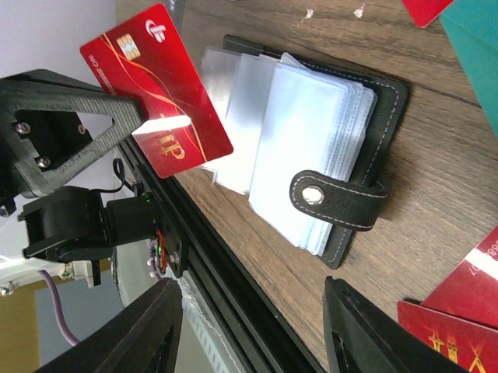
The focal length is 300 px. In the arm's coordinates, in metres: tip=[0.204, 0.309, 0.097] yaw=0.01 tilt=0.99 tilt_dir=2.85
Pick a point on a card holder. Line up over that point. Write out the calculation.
Card holder: pixel (350, 205)
Going straight down, the gripper lands at: (400, 241)
Gap right in the image: about -0.011 m
Gap up in the image: about 0.019 m
Image right, in the arm's axes = (cos(yaw), sin(yaw)) = (cos(0.01), sin(0.01)) = (1.000, 0.010)
Image up, in the arm's axes = (-sin(yaw), cos(yaw)) = (-0.010, 1.000)
Move = gap right * image right + gap up * image up = -0.011 * (1.000, 0.010) + 0.019 * (-0.010, 1.000) = (-0.011, 0.019) m
Goal = tip + move = (0.204, 0.309) + (-0.011, 0.019) = (0.193, 0.328) m
Length of the move = sqrt((-0.011)^2 + 0.019^2) = 0.022 m
Lined up to begin with (within 0.02 m)? 0.022 >= 0.02, so no
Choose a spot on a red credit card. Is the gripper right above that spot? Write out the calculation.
Red credit card: pixel (138, 60)
Going straight down, the gripper lands at: (400, 241)
Gap right in the image: about -0.099 m
Gap up in the image: about 0.088 m
Image right, in the arm's axes = (cos(yaw), sin(yaw)) = (cos(0.01), sin(0.01)) = (1.000, 0.010)
Image up, in the arm's axes = (-sin(yaw), cos(yaw)) = (-0.010, 1.000)
Move = gap right * image right + gap up * image up = -0.099 * (1.000, 0.010) + 0.088 * (-0.010, 1.000) = (-0.100, 0.087) m
Goal = tip + move = (0.204, 0.309) + (-0.100, 0.087) = (0.104, 0.396) m
Length of the move = sqrt((-0.100)^2 + 0.087^2) = 0.133 m
Lined up (within 0.02 m)? 0.133 >= 0.02, so no
